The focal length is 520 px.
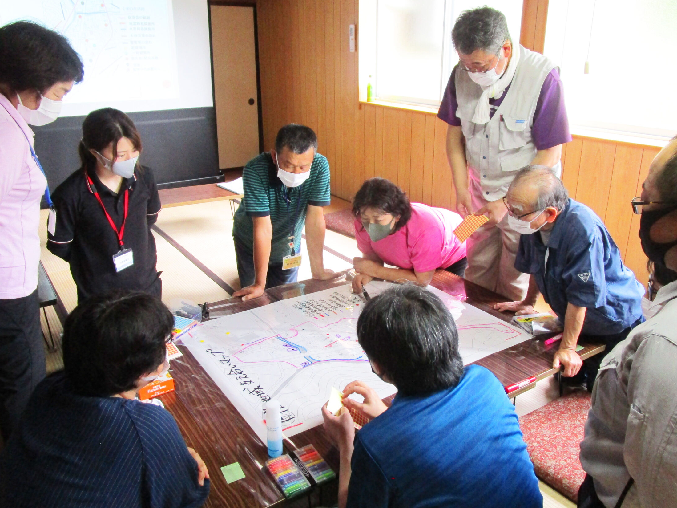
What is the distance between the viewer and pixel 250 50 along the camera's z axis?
256 inches

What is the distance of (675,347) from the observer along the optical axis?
0.74 metres

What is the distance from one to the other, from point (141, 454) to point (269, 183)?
4.31 ft

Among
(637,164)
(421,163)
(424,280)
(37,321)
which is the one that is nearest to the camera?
(37,321)

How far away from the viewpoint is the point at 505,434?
0.96m

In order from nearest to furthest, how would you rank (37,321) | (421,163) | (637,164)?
(37,321) → (637,164) → (421,163)

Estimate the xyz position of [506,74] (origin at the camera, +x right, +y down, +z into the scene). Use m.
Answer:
(0.67, -0.71, 2.06)

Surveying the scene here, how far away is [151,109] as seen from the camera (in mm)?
4997

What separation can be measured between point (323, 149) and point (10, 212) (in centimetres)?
430

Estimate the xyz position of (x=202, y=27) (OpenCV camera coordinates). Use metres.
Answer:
(-1.30, -2.16, 5.01)

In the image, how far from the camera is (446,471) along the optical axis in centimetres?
87

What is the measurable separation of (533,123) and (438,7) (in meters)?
2.46

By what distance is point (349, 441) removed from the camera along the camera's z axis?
1096 millimetres

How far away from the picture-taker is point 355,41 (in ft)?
15.5

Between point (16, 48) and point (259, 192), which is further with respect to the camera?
point (259, 192)

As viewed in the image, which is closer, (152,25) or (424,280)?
(424,280)

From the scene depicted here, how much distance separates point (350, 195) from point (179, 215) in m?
1.66

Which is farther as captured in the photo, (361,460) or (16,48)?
(16,48)

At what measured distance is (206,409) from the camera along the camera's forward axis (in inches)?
50.7

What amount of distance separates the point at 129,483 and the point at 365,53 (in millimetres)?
4448

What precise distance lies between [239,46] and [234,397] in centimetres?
591

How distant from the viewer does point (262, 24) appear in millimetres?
6319

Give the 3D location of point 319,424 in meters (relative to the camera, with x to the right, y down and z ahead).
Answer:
(-0.04, 0.41, 1.24)
